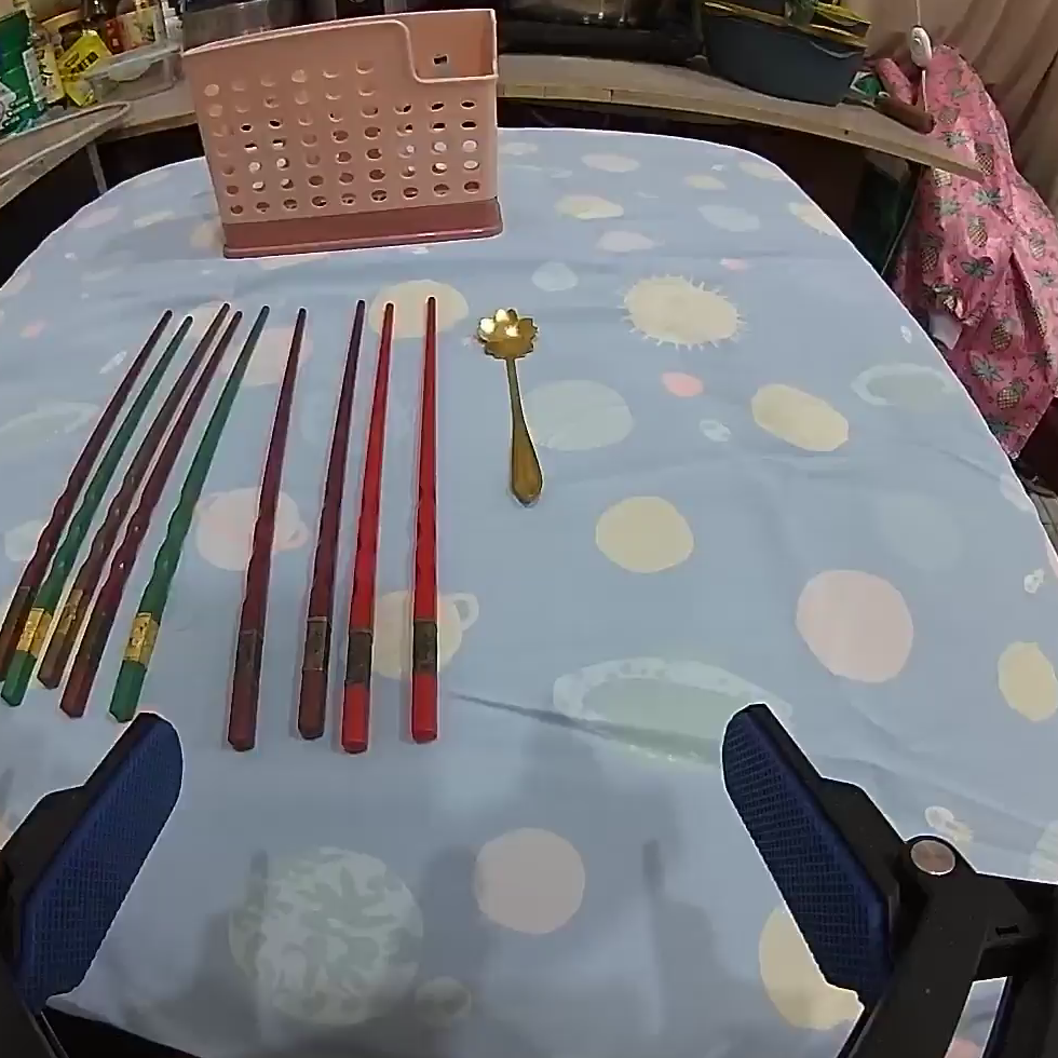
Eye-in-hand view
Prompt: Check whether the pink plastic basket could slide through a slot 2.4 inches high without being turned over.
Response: No.

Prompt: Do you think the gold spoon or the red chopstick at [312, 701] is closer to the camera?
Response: The red chopstick is in front.

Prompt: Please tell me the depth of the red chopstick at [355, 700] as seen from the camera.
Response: I'd estimate 7.7 inches.

